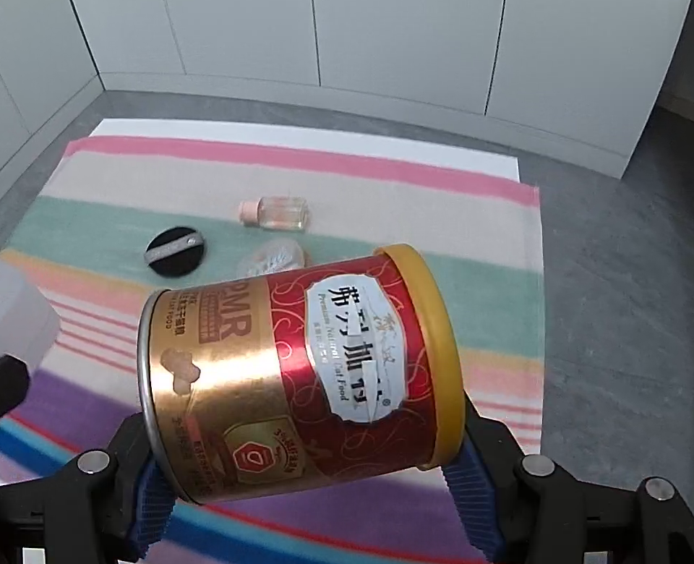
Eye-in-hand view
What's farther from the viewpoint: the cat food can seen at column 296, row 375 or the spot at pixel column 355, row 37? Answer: spot at pixel column 355, row 37
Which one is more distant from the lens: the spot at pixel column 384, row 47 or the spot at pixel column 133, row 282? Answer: spot at pixel column 384, row 47
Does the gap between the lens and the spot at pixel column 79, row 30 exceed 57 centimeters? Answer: Yes
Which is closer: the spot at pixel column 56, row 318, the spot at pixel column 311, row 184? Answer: spot at pixel column 56, row 318
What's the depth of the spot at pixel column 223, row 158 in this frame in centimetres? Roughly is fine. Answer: 46
